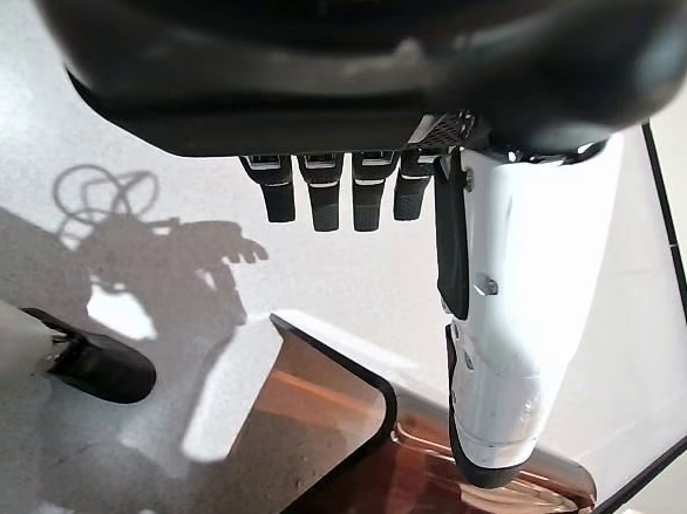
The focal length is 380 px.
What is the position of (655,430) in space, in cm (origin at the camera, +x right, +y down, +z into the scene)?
(90.1, 50.0, 109.3)

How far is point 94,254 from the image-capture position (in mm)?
493

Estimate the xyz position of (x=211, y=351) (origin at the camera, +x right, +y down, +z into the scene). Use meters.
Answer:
(-0.188, 0.135, 0.545)

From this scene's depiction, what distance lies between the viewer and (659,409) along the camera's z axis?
1.119m

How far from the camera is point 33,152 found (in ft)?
1.563

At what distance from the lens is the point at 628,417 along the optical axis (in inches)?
40.45

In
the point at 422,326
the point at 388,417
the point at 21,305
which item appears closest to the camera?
the point at 388,417

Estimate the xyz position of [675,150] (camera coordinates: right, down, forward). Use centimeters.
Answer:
(111.3, -35.8, 125.8)

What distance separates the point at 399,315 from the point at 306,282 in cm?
19.4

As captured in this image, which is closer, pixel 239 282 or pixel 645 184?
pixel 239 282

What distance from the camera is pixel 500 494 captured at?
33.5cm

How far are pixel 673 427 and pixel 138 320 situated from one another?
58.72 inches

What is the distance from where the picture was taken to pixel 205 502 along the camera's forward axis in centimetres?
52.0

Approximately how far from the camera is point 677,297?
4.125 feet

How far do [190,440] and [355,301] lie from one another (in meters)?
0.321

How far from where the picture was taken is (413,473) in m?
0.285

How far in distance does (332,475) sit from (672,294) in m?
1.460

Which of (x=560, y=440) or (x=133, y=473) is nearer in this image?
(x=133, y=473)

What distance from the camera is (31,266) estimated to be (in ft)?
1.515

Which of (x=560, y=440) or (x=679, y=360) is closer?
(x=560, y=440)

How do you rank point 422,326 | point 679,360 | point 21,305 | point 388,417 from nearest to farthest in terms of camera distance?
point 388,417
point 21,305
point 422,326
point 679,360

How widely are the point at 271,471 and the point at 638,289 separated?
1162 mm

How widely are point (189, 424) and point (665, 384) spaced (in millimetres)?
1355
